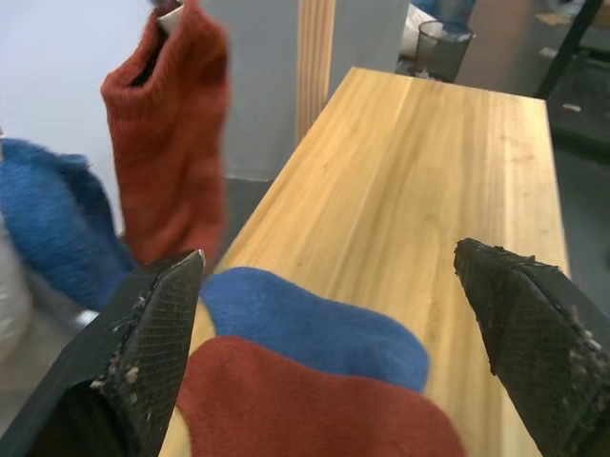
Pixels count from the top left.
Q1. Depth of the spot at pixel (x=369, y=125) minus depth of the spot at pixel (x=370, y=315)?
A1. roughly 17.4 cm

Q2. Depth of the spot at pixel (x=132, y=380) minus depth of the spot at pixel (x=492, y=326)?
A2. roughly -2.6 cm

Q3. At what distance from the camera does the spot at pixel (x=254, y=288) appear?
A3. roughly 29.9 cm

